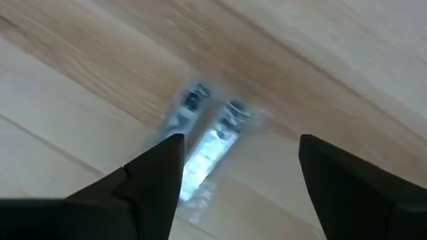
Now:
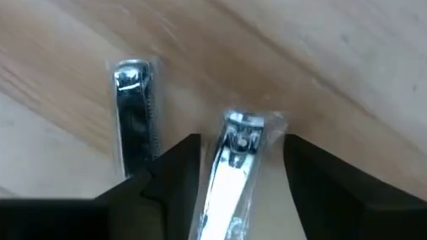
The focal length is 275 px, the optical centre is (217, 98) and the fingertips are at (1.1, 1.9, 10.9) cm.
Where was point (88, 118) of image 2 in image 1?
[145, 103]
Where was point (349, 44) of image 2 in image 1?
[337, 41]
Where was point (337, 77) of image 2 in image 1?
[331, 66]
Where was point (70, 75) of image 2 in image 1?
[132, 71]
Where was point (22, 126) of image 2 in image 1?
[92, 110]
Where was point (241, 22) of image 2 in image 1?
[255, 27]
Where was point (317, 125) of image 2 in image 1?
[315, 103]
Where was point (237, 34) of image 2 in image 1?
[252, 36]
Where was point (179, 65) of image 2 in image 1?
[211, 60]
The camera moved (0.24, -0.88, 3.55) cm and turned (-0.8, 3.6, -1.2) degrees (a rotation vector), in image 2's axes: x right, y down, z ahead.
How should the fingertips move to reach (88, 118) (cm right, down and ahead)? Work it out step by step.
Same point in image 1: (145, 103)
Lens distortion: small
With the camera's turn undone = (145, 103) rotated by (0.8, -3.6, 1.2) degrees = (126, 97)
Shift in x = 126 - 88 = 38 px
Pixels from centre = 126 - 217 = -91 px
Depth = (focal length * move right - pixels from centre * move ahead) / shift = (275 * 0.24 - (-91) * 3.55) / 38 = (66 - (-323.05)) / 38 = 389.05 / 38 = 10.2 cm
Right of the camera = (x - centre x) * depth / focal length = (88 - 217) * 10.2 / 275 = -4.8 cm
Down from the camera = (y - centre y) * depth / focal length = (118 - 98) * 10.2 / 275 = 0.7 cm
Offset = (right, down, depth) - fingertips = (-4.8, 0.7, 10.2) - (1.1, 1.9, 10.9) = (-5.9, -1.2, -0.7) cm
Is that point where the fingertips would close? no
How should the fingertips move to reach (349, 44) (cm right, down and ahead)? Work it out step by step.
Same point in image 1: (337, 41)
Lens distortion: small
With the camera's turn undone = (337, 41) rotated by (0.8, -3.6, 1.2) degrees = (318, 41)
Shift in x = 318 - 349 = -31 px
Pixels from centre = 318 - 217 = 101 px
Depth = (focal length * move right - pixels from centre * move ahead) / shift = (275 * 0.24 - 101 * 3.55) / (-31) = (66 - 358.55) / (-31) = -292.55 / (-31) = 9.4 cm
Right of the camera = (x - centre x) * depth / focal length = (349 - 217) * 9.4 / 275 = 4.5 cm
Down from the camera = (y - centre y) * depth / focal length = (44 - 98) * 9.4 / 275 = -1.8 cm
Offset = (right, down, depth) - fingertips = (4.5, -1.8, 9.4) - (1.1, 1.9, 10.9) = (3.4, -3.7, -1.5) cm
Is that point where the fingertips would close? no
